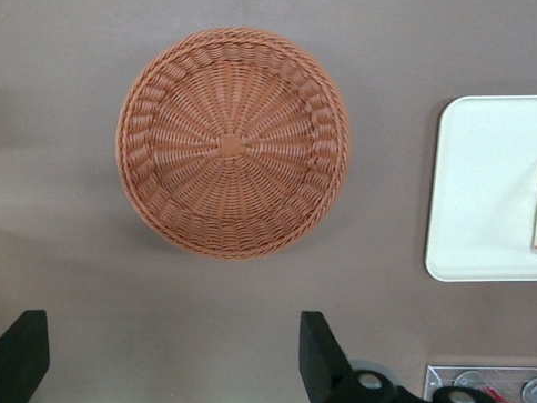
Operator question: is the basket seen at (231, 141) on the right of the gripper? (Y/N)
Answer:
Y
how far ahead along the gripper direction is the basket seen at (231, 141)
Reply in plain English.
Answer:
Projected onto the approach axis, the distance from the fingertips to the basket seen at (231, 141) comes to 0.426 m.
